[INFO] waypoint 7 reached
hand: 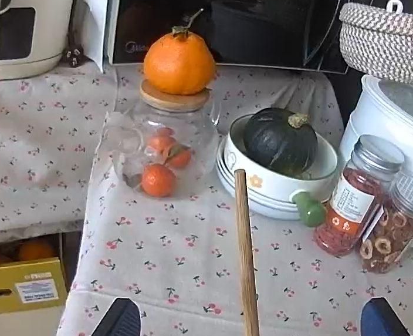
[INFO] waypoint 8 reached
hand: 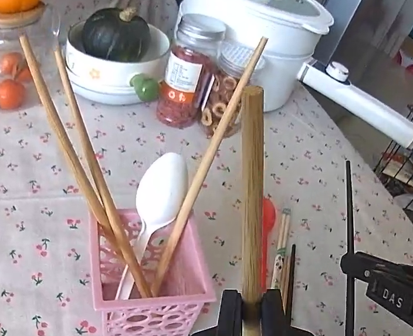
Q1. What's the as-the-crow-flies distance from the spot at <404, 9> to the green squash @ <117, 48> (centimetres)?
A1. About 97.2 centimetres

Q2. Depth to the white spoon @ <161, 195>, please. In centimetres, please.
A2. About 24.8 centimetres

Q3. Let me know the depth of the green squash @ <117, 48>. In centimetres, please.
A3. About 45.8 centimetres

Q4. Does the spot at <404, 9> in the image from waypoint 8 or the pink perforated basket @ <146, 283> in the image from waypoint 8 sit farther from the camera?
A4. The spot at <404, 9> in the image from waypoint 8

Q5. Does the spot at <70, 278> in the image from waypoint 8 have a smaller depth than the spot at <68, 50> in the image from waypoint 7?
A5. Yes

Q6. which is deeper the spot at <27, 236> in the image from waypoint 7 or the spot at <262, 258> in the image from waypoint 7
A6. The spot at <27, 236> in the image from waypoint 7

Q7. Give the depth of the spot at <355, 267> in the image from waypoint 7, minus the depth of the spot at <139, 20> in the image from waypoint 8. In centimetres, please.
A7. -7.1 centimetres

